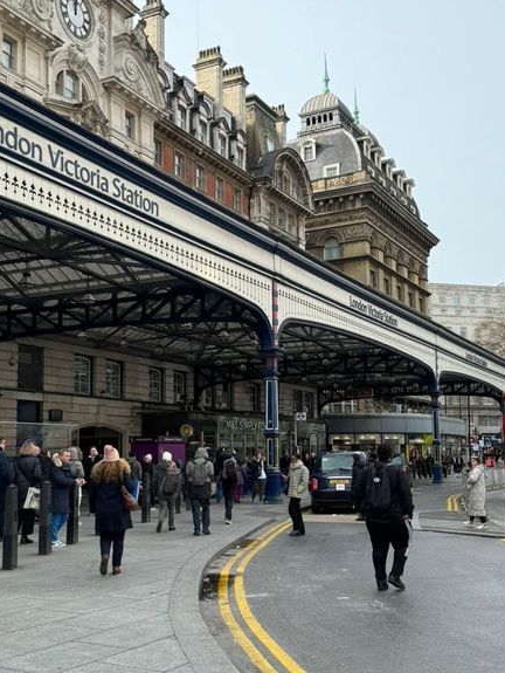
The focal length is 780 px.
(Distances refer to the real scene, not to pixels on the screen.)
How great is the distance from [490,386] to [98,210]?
1908 inches

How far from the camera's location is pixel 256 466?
28517mm

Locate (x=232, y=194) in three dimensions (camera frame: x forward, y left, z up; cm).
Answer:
(4335, 113, 772)

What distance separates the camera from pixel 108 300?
25228mm

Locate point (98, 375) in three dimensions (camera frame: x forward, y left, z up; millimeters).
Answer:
(33114, 6533, -1651)

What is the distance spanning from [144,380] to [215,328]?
17.6ft

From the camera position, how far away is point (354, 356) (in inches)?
1657

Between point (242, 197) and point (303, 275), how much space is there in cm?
1673

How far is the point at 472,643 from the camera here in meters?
6.76

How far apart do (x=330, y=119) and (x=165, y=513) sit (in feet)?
199

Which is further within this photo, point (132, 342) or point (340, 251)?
point (340, 251)

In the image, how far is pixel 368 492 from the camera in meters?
9.62

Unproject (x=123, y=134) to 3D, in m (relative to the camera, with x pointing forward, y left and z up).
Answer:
(32.34, 5.28, 8.23)

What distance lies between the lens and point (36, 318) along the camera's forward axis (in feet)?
91.2

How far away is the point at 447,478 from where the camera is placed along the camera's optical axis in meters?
60.0

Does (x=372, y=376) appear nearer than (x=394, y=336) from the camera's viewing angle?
No

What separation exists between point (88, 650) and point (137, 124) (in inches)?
1184

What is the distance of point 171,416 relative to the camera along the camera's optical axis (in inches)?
1281

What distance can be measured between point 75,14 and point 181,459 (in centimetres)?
1744

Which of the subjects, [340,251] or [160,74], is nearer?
[160,74]

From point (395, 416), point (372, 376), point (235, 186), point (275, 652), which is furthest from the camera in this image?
point (395, 416)

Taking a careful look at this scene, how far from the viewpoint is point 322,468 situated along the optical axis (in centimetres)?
2311

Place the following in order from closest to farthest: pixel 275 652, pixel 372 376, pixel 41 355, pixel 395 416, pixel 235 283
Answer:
1. pixel 275 652
2. pixel 235 283
3. pixel 41 355
4. pixel 372 376
5. pixel 395 416
